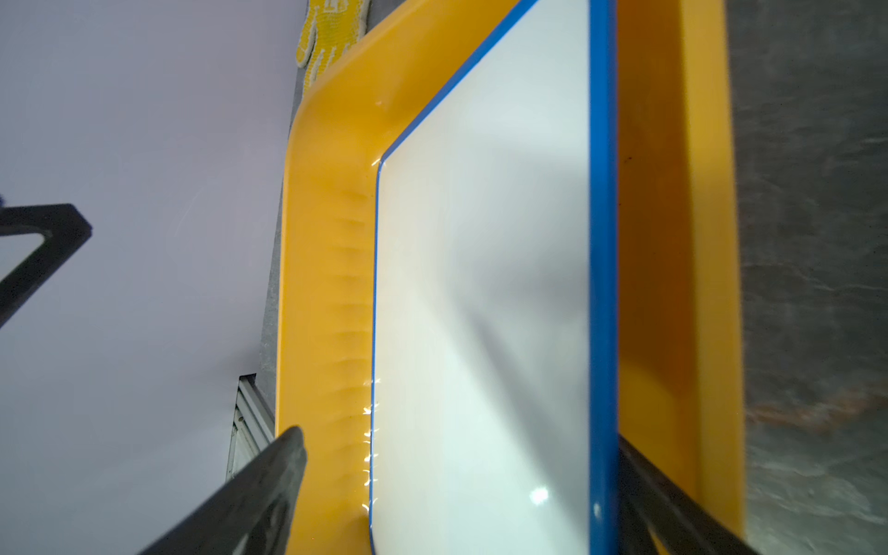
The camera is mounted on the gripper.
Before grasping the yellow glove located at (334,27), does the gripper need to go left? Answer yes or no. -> Yes
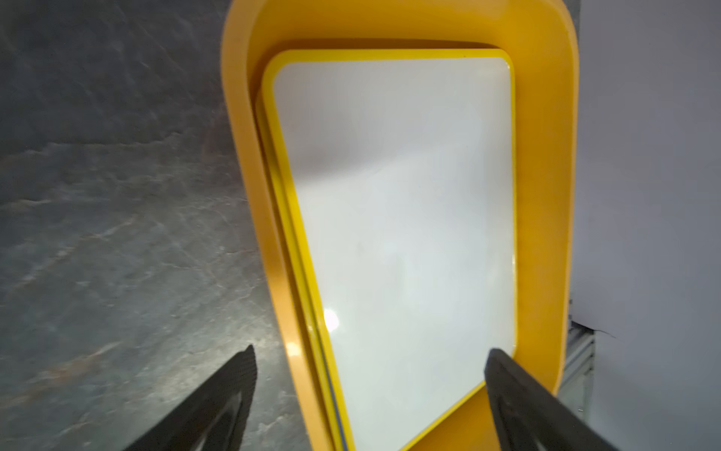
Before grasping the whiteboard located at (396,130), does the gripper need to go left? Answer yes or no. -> No
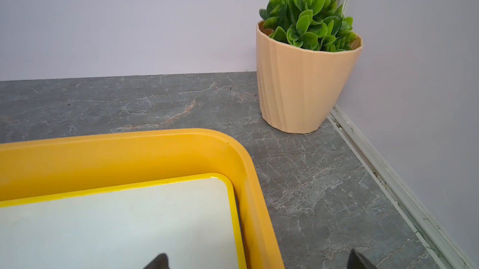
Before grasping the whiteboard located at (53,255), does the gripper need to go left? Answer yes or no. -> Yes
